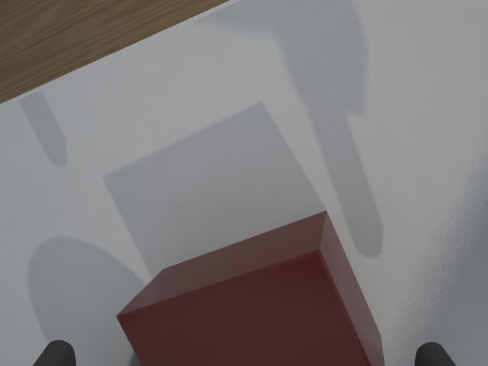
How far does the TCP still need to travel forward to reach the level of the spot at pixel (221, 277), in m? Roughly 0.010 m
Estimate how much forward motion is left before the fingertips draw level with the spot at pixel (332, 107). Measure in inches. Roughly 1.5 in
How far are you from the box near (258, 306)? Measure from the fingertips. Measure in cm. Roughly 1.8 cm
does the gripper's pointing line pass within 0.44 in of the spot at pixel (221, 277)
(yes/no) No
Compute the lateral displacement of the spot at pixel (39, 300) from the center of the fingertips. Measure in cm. Left by 9.7 cm
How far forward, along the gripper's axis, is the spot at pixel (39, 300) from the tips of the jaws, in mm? Roughly 66 mm
